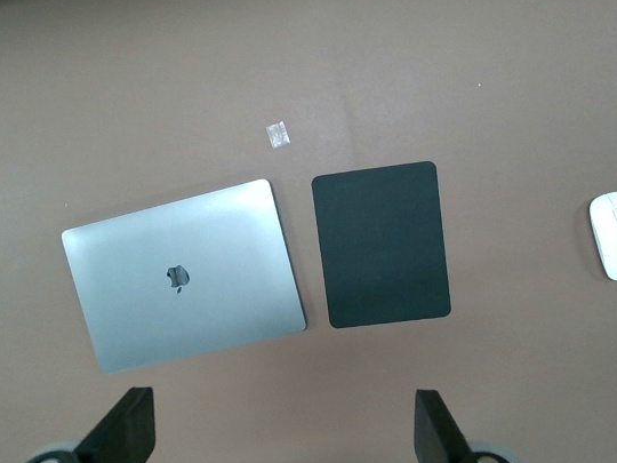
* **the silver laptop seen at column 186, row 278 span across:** 20.9cm
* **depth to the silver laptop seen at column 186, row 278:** 59.9cm
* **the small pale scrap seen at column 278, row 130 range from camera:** 58.5cm
